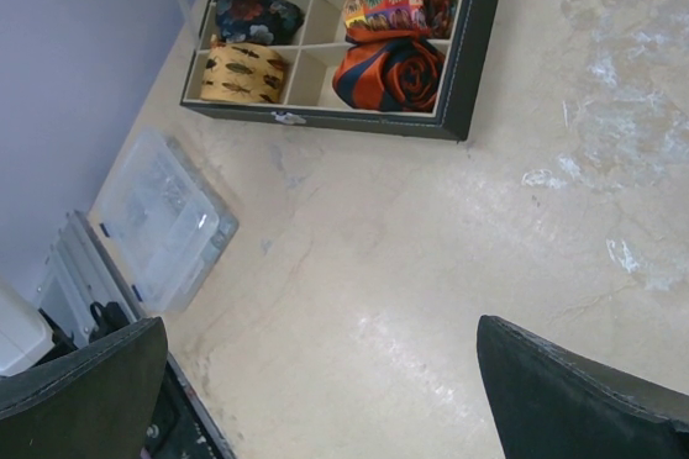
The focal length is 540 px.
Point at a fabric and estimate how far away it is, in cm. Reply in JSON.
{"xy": [387, 77], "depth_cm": 40.4}
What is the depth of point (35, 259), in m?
0.819
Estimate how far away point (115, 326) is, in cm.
66.8
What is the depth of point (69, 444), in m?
0.091
